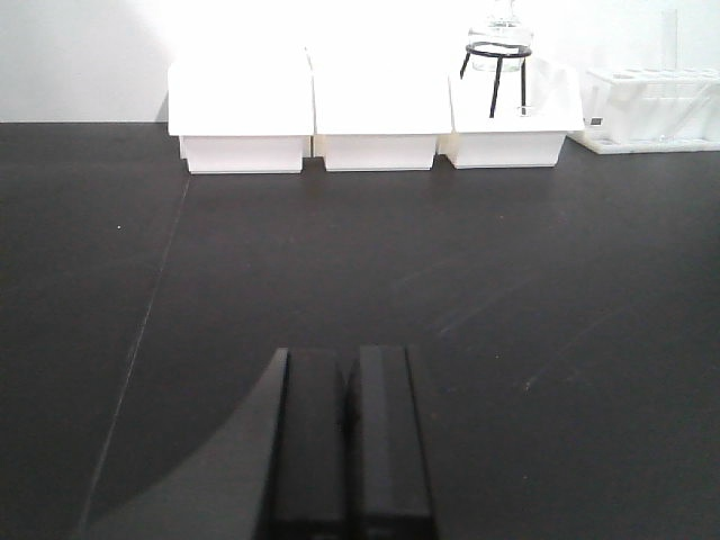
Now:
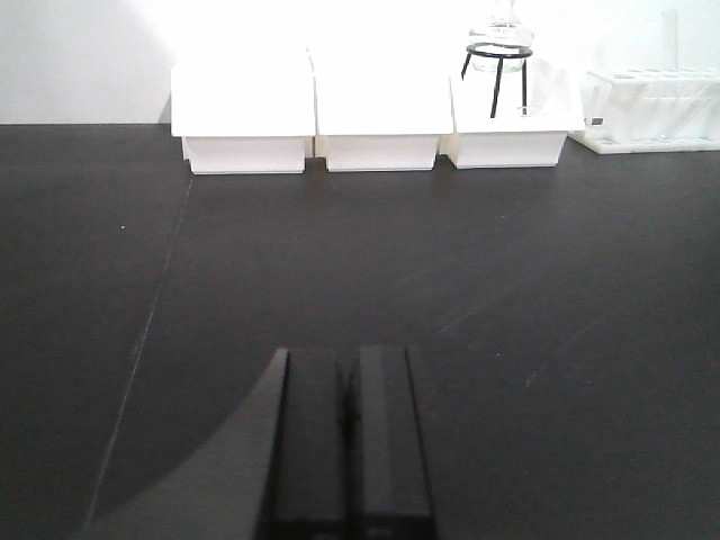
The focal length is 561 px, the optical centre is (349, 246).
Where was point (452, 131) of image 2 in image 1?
[451, 130]
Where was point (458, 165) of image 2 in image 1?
[457, 165]
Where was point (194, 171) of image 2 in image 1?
[191, 171]
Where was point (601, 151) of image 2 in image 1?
[600, 151]
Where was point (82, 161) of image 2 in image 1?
[78, 160]
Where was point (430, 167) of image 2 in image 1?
[429, 166]
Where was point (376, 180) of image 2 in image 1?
[374, 180]
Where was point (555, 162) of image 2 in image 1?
[554, 162]
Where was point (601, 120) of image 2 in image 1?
[600, 120]
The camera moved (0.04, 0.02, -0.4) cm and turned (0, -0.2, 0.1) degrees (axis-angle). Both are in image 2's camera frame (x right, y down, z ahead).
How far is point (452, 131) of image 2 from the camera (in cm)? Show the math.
Match in image 1: (451, 130)
Lens distortion: small
With the camera's turn undone = (451, 130) rotated by (0, 0.2, -0.1) degrees = (453, 130)
Shift in x = 453 - 452 = 1 px, too small to triangulate
Estimated depth ≈ 63.1 cm
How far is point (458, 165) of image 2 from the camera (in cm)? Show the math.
Match in image 1: (457, 165)
Lens distortion: small
With the camera's turn undone = (457, 165) rotated by (0, 0.2, -0.1) degrees = (459, 165)
Shift in x = 459 - 458 = 1 px, too small to triangulate
Estimated depth ≈ 67.2 cm
